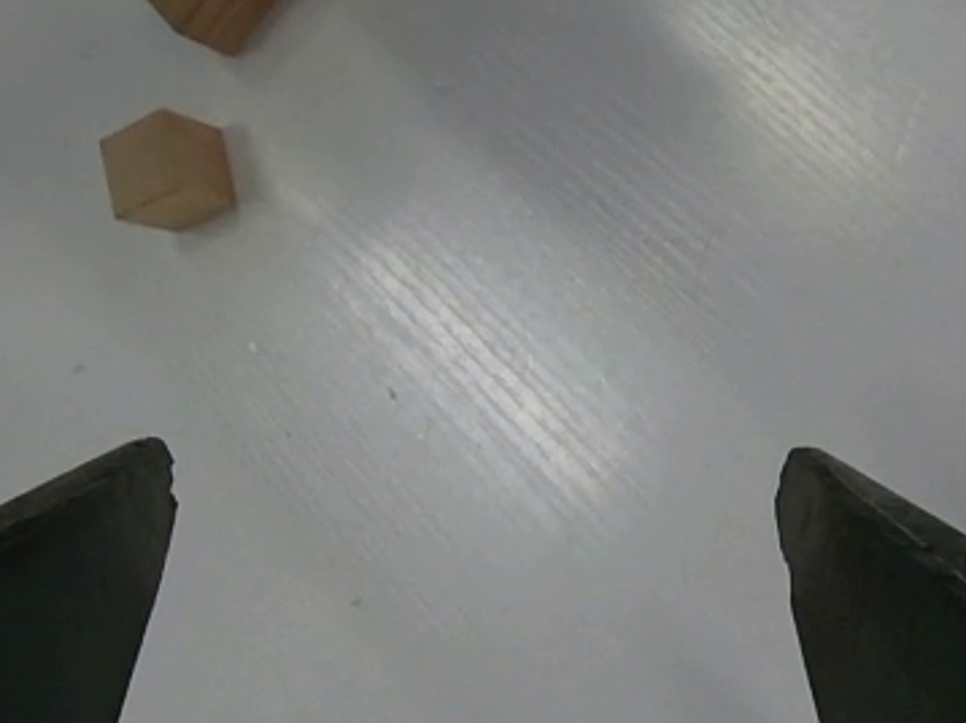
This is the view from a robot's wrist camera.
Prompt: What width must the gripper clear to close on the plain cube at pixel <168, 165>?
Options: 3.2in | 1.6in
Response: 1.6in

Prompt: Camera-to-plain cube at pixel <168, 165> range?
Options: 7.1in | 26.3in | 13.7in
Response: 13.7in

